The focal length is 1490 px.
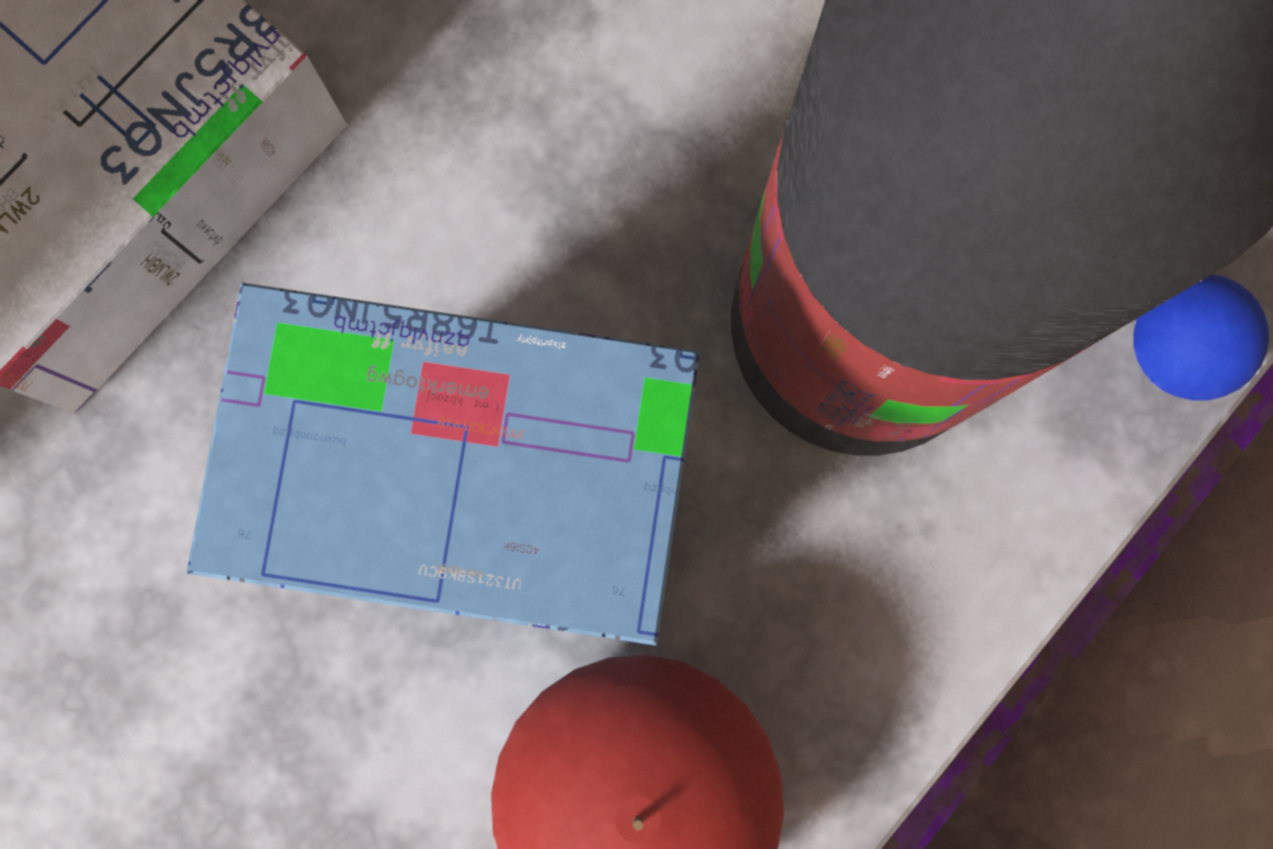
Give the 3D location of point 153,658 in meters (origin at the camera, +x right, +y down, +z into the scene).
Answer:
(-0.153, 0.074, 0.470)

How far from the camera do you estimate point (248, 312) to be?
0.314 metres

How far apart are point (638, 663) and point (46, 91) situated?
9.33 inches

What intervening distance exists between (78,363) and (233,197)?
69 millimetres

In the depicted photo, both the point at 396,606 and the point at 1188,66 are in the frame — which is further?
the point at 396,606

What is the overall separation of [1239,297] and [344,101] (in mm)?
291

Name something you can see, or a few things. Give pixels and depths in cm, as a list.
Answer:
- box (446, 463): 31.0 cm

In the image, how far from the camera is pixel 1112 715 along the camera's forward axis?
1114 millimetres

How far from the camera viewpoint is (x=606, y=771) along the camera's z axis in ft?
1.288

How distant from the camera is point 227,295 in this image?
1.593ft

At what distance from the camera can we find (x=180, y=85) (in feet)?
1.408

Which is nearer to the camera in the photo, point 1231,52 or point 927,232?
point 1231,52

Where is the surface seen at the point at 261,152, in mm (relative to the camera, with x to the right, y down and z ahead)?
(-115, -83, 453)

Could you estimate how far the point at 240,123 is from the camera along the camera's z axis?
42.8 centimetres

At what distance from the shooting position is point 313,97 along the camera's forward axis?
0.456 meters

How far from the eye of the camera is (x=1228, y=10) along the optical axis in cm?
19.8

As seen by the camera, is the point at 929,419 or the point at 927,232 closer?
the point at 927,232

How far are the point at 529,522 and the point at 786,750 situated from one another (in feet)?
0.631
